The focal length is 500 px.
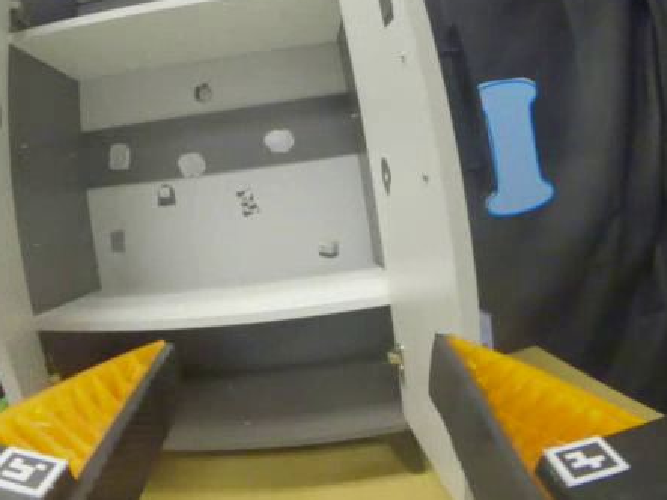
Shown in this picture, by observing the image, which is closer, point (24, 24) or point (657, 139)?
point (24, 24)

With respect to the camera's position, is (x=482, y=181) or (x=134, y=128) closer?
(x=134, y=128)

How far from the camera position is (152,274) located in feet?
2.71

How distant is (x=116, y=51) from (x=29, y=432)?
696 millimetres

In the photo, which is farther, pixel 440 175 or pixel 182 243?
pixel 182 243

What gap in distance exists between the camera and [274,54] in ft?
2.54

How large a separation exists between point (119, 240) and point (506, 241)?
30.59 inches

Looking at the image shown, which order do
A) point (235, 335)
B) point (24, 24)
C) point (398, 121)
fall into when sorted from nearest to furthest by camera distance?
point (398, 121), point (24, 24), point (235, 335)

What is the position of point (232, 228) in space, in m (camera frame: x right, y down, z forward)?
(-0.176, -0.040, 0.828)

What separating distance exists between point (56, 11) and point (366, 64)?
566mm

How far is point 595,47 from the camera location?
2.822ft

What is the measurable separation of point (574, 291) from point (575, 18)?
0.71 m

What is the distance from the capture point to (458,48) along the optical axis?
0.85m

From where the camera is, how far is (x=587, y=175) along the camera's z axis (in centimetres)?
94.3

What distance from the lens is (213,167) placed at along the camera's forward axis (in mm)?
803

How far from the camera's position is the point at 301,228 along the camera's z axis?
0.84 meters

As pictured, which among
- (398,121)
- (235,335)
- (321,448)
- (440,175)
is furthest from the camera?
(235,335)

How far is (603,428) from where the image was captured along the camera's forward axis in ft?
0.33

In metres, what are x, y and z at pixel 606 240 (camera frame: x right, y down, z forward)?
(0.639, 0.008, 1.005)

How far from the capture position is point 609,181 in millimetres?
940

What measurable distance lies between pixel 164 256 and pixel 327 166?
0.34m

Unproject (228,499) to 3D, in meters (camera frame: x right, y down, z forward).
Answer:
(-0.138, 0.423, 0.603)

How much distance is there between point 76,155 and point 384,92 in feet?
1.97
